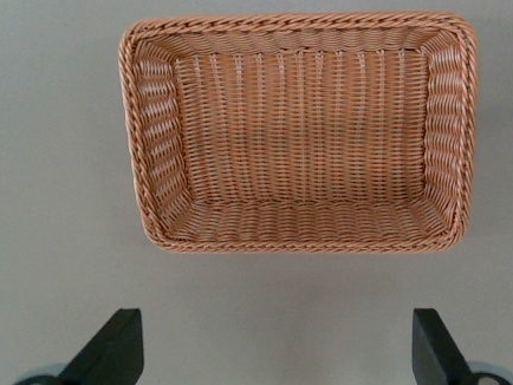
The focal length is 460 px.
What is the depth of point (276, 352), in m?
0.588
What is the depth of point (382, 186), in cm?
52.4
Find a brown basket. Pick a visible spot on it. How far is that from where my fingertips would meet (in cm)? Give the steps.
Where the fingertips would meet: pixel (278, 318), depth ≈ 16.4 cm
Brown basket: pixel (298, 21), depth ≈ 43.0 cm
Ahead = object depth - fingertip depth = 43.0 - 16.4 = 26.6 cm
Right of the fingertips ≈ 0.2 cm
Down from the fingertips ≈ -17.9 cm
Distance = √(ahead² + right² + down²) = √(26.6² + 0.2² + (-17.9)²) = 32.1 cm
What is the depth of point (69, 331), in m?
0.592
